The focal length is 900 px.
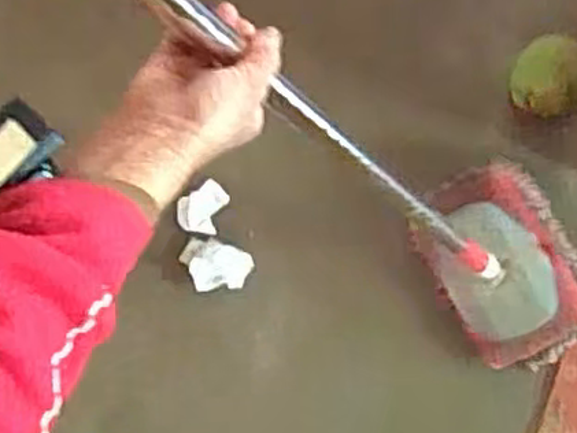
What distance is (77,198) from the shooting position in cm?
43.8

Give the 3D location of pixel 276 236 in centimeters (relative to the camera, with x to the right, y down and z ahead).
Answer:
(-1.8, 2.9, 132.1)

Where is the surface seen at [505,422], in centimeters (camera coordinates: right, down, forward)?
(30.3, 28.8, 125.5)

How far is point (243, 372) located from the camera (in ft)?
4.357

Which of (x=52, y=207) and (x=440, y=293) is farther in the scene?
(x=440, y=293)

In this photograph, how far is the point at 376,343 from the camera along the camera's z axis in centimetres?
130.5

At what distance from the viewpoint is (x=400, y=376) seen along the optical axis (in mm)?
1298

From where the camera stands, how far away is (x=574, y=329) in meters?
1.260

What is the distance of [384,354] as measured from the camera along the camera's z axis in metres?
1.303

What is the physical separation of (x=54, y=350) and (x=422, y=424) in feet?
3.121

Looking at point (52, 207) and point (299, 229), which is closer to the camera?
point (52, 207)

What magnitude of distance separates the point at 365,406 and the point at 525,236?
0.336 meters

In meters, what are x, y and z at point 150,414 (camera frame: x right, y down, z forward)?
(-0.204, 0.291, 1.329)

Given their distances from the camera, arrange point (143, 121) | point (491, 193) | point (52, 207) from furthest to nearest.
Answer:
point (491, 193), point (143, 121), point (52, 207)

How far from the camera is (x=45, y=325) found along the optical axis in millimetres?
415

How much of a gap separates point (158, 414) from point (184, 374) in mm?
69

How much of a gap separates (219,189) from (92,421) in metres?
0.388

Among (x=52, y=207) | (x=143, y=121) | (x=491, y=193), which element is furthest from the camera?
(x=491, y=193)

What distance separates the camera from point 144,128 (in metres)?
0.490

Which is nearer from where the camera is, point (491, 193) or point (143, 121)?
point (143, 121)

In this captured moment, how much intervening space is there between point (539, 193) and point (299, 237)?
0.356 m

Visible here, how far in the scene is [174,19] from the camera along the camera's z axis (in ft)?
1.617

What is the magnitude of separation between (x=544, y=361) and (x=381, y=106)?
0.477 meters
